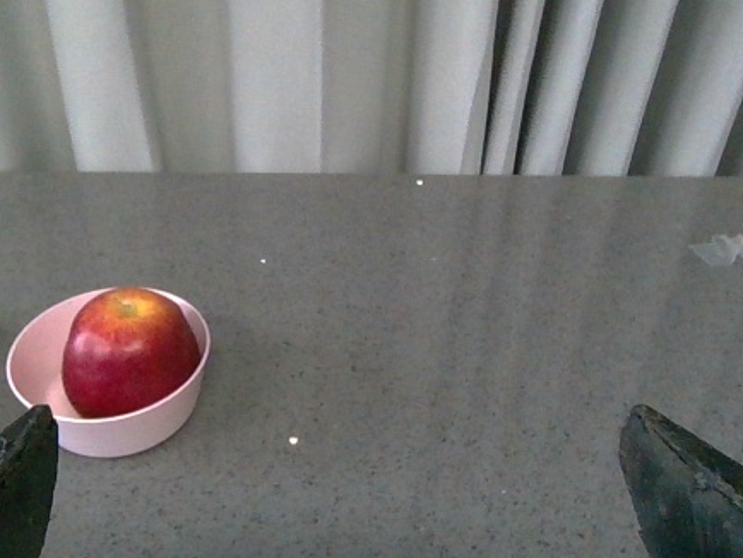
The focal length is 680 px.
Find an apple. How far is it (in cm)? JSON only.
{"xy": [132, 353], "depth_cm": 37.8}
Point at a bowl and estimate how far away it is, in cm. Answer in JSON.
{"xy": [33, 367], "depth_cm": 41.6}
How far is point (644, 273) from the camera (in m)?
0.56
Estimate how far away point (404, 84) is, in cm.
68.8
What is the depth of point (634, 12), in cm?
60.4
